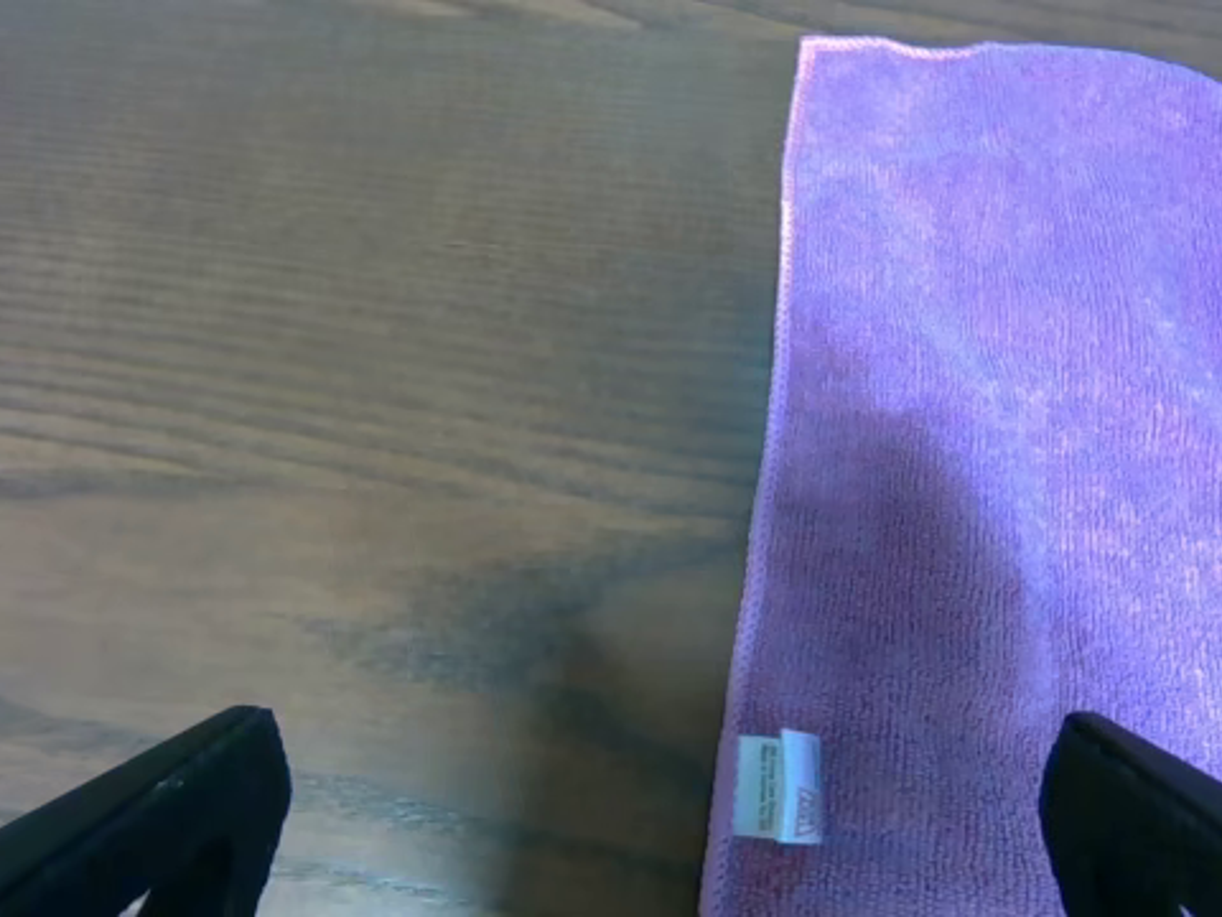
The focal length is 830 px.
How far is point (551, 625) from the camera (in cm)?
19.9
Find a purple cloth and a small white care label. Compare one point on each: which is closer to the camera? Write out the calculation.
Purple cloth: pixel (1113, 508), depth ≈ 21.4 cm
Small white care label: pixel (780, 760), depth ≈ 18.6 cm
Comparison: 18.6 < 21.4
Answer: small white care label
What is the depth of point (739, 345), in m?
0.233
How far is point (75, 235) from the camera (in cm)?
24.4
